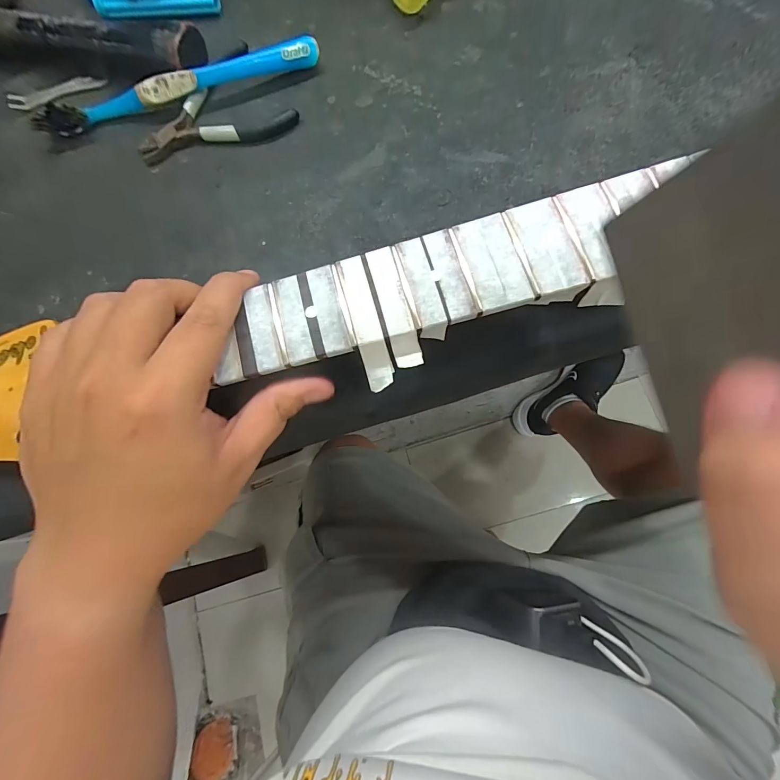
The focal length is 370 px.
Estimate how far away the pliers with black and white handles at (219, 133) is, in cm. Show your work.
Edge pixels: (138, 149), (299, 114)
True span across the line of sight ≈ 10.6 cm
Span in the image = √((299 - 138)² + (149 - 114)²) = 165 px
Depth = focal length × true span / span in the image = 370 × 10.6 / 165 = 23.8 cm
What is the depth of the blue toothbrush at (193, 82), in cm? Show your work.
Edge pixels: (37, 127), (319, 50)
True span across the line of sight ≈ 18.8 cm
Span in the image = √((319 - 37)² + (127 - 50)²) = 292 px
Depth = focal length × true span / span in the image = 370 × 18.8 / 292 = 23.8 cm
